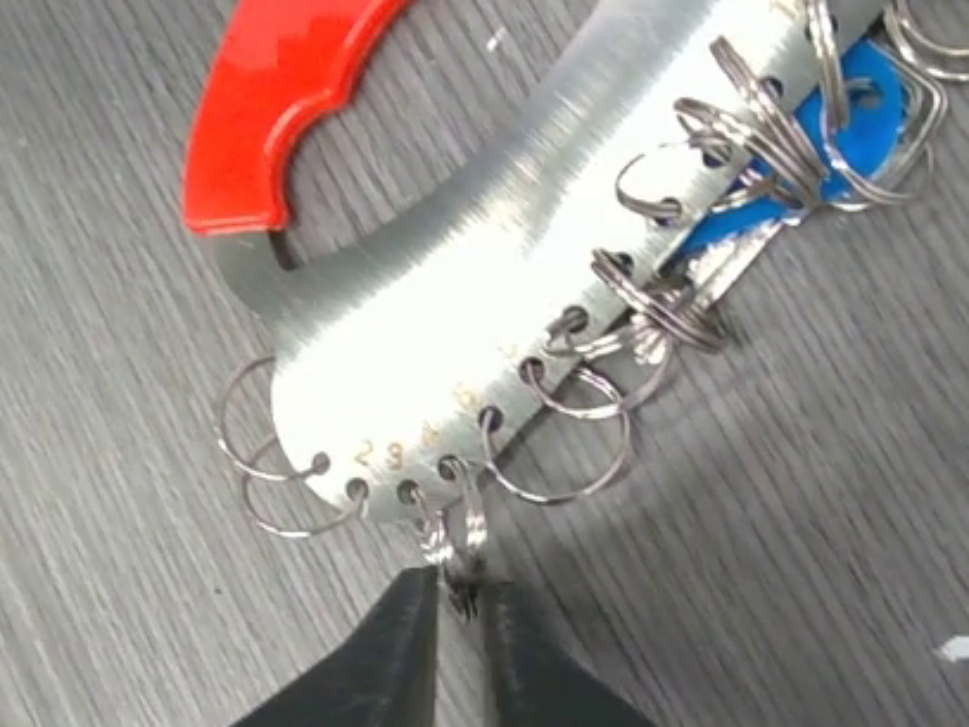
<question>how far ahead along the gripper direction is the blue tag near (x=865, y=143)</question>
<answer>Around 3.2 centimeters</answer>
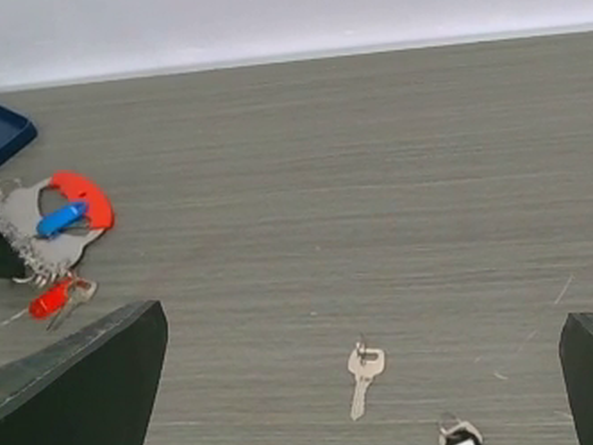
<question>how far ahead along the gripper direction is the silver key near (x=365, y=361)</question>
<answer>Around 15.8 centimeters</answer>
